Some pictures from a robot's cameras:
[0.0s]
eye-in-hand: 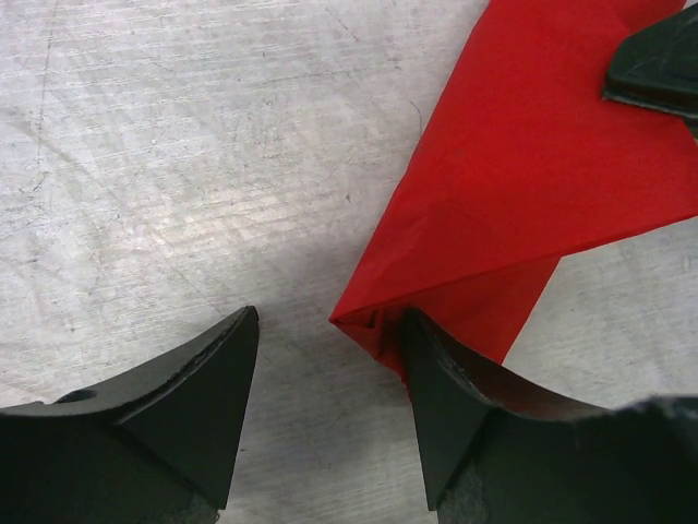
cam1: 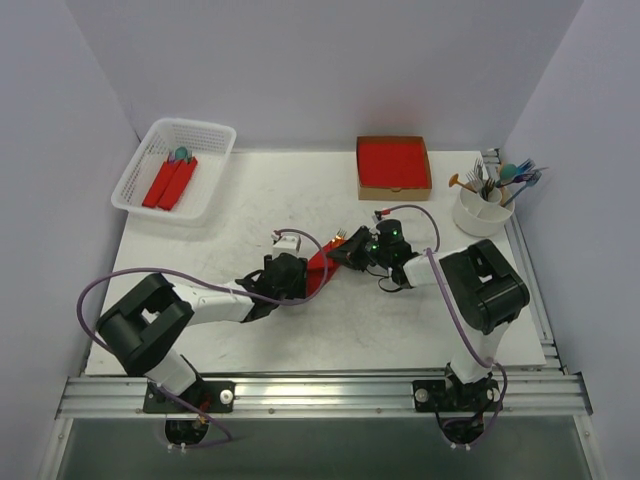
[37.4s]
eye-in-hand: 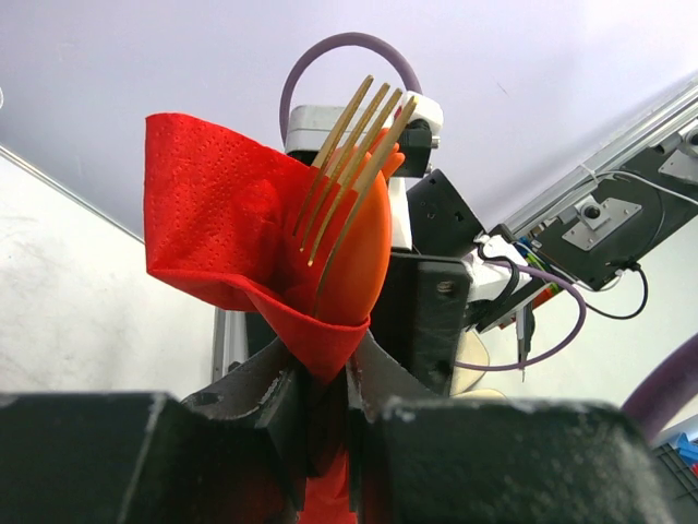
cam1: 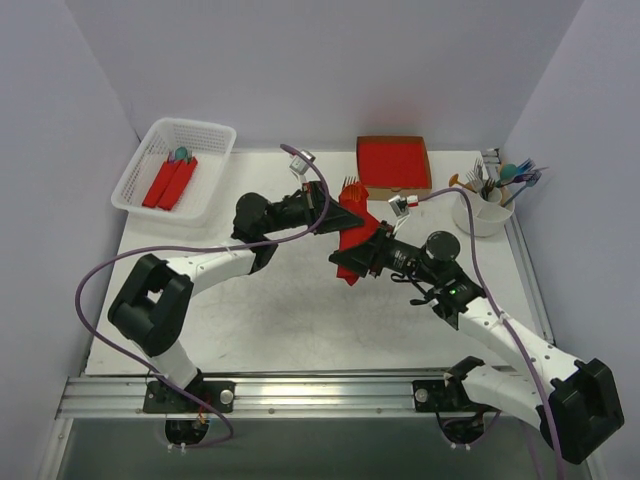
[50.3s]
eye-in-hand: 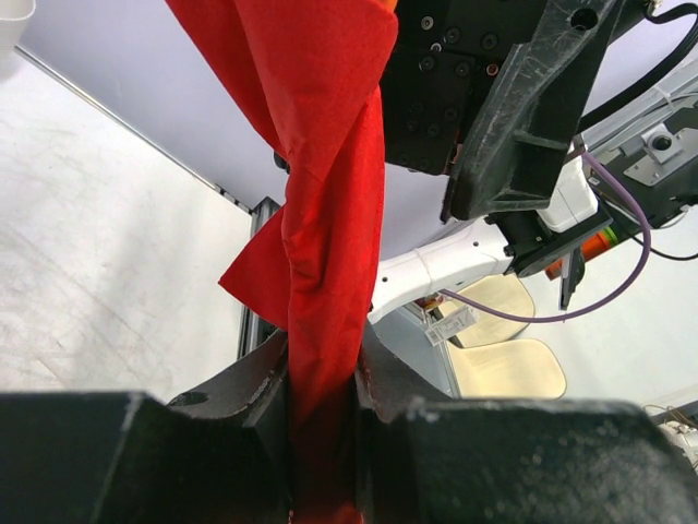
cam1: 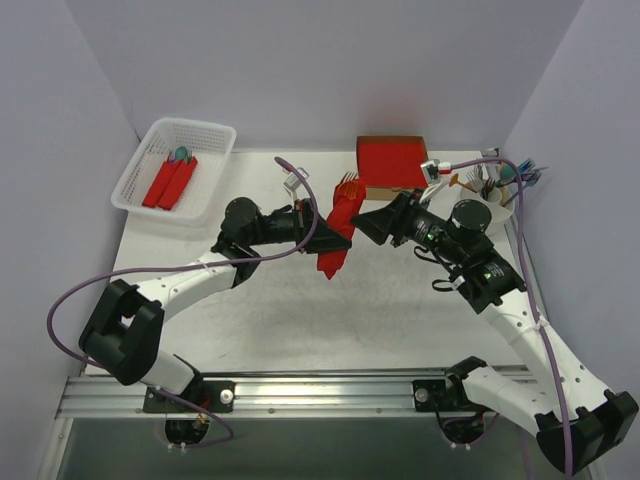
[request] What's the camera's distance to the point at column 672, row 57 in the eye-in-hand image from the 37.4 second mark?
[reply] The camera is 66.6 cm from the point at column 672, row 57 in the eye-in-hand image from the 37.4 second mark.
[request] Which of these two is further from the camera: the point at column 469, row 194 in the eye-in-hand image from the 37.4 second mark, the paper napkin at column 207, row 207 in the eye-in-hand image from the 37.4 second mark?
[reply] The point at column 469, row 194 in the eye-in-hand image from the 37.4 second mark, I'd say.
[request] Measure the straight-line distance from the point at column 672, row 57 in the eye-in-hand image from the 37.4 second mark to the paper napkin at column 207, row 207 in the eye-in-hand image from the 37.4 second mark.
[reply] They're about 84.5 cm apart.
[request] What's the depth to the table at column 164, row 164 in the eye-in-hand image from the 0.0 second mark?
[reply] Approximately 14.8 cm.
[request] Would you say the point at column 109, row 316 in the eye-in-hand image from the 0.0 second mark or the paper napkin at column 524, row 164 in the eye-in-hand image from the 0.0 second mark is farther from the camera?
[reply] Farther: the point at column 109, row 316 in the eye-in-hand image from the 0.0 second mark
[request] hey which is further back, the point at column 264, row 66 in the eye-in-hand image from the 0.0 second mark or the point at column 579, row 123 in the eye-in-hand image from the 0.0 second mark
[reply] The point at column 264, row 66 in the eye-in-hand image from the 0.0 second mark sits farther back.
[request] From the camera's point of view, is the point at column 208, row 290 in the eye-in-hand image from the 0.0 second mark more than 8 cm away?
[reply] Yes
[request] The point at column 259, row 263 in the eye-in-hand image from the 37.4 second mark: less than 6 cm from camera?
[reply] No
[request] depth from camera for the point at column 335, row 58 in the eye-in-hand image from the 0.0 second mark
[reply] About 15.5 cm.
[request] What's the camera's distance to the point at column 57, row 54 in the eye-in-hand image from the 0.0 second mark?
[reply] The depth is 14.3 cm.
